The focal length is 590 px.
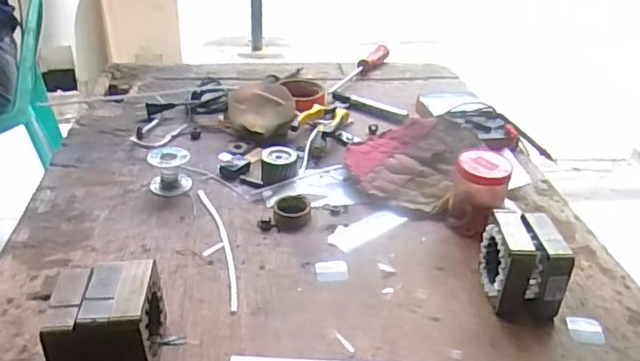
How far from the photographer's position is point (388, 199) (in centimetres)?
71.4

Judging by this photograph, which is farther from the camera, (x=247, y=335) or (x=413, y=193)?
(x=413, y=193)

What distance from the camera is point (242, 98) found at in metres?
0.866

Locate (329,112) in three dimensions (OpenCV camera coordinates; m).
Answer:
(0.014, -0.104, 0.896)

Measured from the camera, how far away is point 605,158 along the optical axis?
251.0 cm

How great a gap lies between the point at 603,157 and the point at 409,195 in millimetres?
2120

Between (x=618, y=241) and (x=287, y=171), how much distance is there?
151.5 centimetres

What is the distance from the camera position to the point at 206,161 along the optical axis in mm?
775

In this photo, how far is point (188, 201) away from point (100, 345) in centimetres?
28.2

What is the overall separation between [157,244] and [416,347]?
291 mm

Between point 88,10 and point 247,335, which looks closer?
point 247,335

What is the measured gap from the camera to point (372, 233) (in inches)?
25.71

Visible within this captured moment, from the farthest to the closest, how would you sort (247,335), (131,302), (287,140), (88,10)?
(88,10), (287,140), (247,335), (131,302)

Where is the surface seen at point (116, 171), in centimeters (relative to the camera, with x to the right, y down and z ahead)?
(-25.9, -1.2, 74.7)

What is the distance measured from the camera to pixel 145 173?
74.5 centimetres

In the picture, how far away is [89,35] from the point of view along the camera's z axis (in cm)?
254.3

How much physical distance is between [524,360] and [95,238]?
445mm

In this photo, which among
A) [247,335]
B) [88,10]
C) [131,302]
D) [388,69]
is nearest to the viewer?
[131,302]

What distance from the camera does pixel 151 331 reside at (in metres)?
0.467

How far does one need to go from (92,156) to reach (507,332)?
0.554 meters

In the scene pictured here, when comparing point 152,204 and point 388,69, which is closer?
point 152,204

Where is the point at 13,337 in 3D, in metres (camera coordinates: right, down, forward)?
(-0.268, 0.137, 0.514)

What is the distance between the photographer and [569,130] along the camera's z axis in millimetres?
2733
